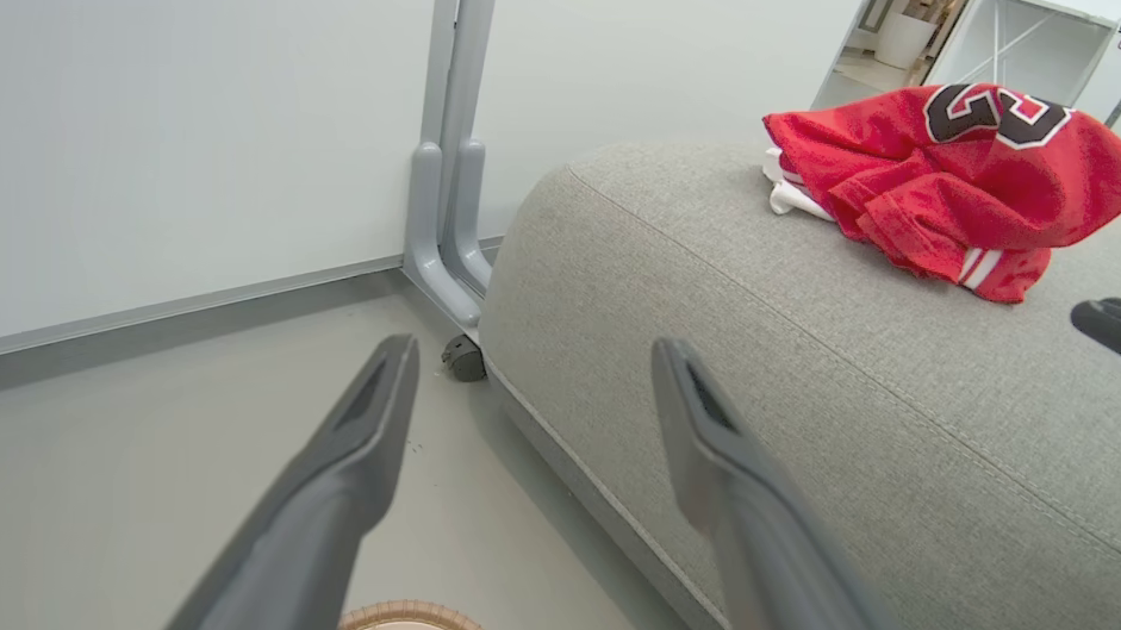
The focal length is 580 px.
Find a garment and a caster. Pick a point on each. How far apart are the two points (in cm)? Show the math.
Garment: pixel (970, 176), depth ≈ 36.9 cm
Caster: pixel (461, 355), depth ≈ 67.6 cm
Gap across the image ≈ 38.1 cm
Depth gap = 67.6 - 36.9 = 30.7 cm
Straight-line distance = sqrt(gap across the image^2 + depth gap^2) = sqrt(38.1^2 + 30.7^2) = 48.9 cm
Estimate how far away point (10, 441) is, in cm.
51.7
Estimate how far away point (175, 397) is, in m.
0.598
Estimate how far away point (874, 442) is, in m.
0.324
